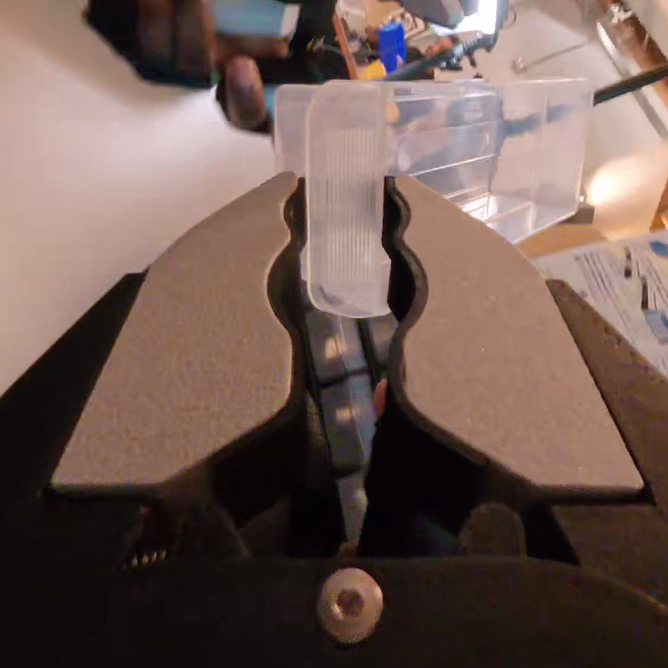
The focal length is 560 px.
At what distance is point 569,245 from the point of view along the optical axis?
68.1 centimetres

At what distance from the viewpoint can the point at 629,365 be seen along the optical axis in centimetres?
8.0

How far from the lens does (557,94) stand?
17.2 centimetres

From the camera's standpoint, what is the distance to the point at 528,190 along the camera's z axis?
0.179 meters

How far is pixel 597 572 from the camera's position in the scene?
0.061m

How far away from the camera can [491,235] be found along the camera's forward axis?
0.103m

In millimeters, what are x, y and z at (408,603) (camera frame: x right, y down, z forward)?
(7, 22, 56)

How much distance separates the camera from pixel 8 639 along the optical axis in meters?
0.055

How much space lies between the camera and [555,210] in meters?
0.192

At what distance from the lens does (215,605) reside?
0.185ft
